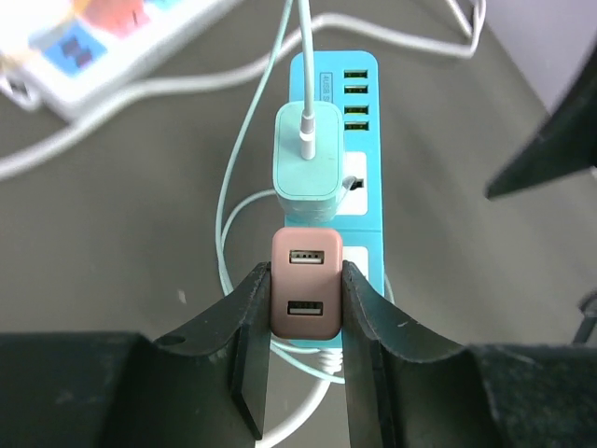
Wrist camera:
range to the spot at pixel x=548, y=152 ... 23.3 centimetres
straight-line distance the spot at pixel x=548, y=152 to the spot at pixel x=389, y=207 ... 13.6 centimetres
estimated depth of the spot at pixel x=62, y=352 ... 3.4 centimetres
